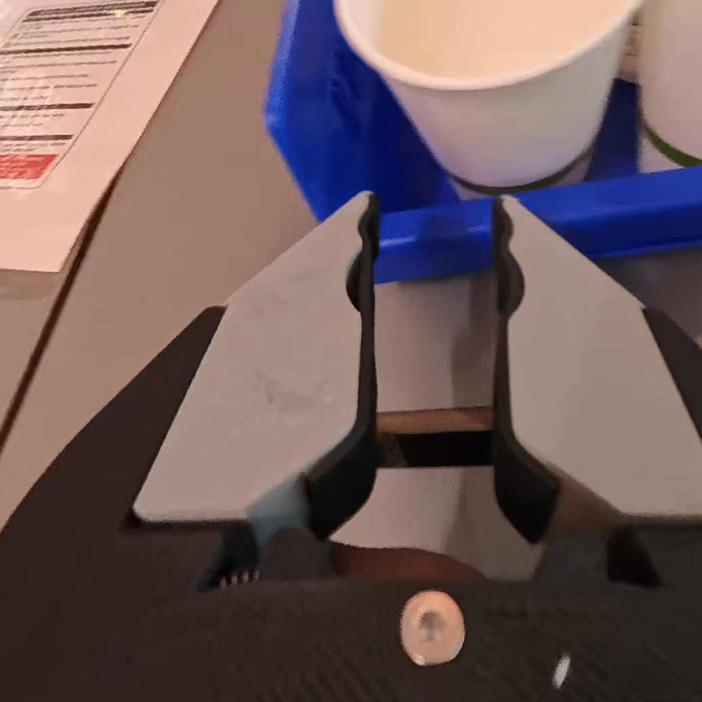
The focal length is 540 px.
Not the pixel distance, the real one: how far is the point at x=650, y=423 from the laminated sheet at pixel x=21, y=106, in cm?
That's roughly 43.9 cm.
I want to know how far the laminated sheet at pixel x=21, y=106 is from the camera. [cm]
Around 37.9 cm.
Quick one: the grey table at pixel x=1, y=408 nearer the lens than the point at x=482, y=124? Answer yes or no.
No.
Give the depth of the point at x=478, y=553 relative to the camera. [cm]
18.8 cm from the camera.
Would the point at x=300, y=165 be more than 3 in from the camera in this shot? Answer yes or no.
Yes.
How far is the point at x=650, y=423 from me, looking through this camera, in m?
I'd estimate 0.071 m.
